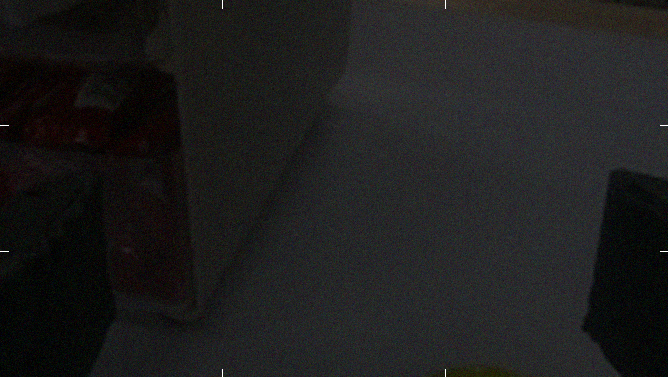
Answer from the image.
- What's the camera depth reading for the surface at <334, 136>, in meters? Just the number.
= 0.315
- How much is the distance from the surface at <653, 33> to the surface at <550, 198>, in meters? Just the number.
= 0.207
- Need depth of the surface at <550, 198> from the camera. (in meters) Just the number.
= 0.293
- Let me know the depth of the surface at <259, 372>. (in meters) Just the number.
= 0.218
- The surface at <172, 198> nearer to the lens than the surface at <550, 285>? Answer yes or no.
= Yes.
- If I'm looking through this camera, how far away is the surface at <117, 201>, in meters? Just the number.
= 0.183
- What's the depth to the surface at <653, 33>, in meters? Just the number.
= 0.439
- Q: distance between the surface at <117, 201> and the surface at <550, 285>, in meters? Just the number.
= 0.156
